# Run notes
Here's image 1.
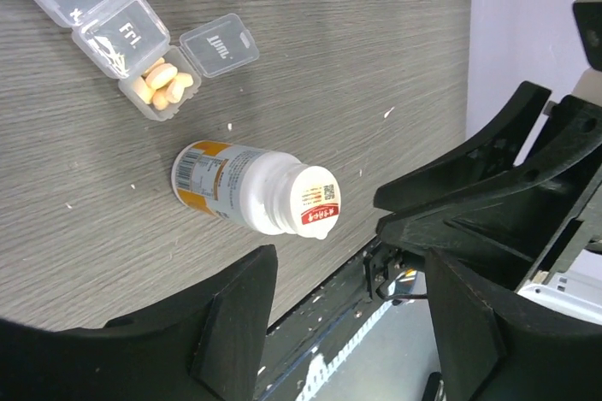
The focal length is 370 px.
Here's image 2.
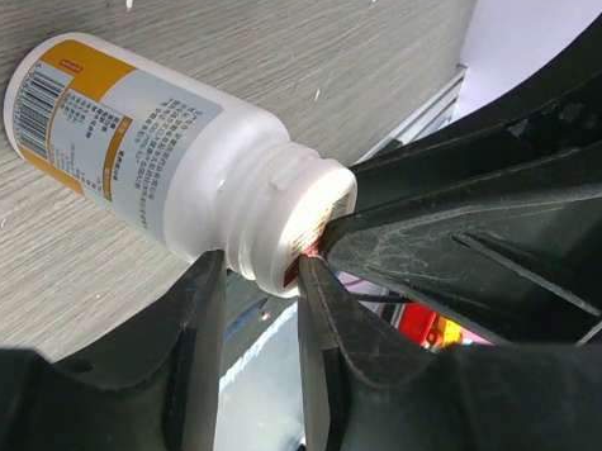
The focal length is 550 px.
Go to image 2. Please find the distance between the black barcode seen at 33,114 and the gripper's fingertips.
81 mm
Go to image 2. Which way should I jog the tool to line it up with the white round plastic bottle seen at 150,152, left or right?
left
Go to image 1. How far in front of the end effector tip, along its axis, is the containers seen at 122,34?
104 mm
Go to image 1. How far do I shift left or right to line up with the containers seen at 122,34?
left by 115 mm
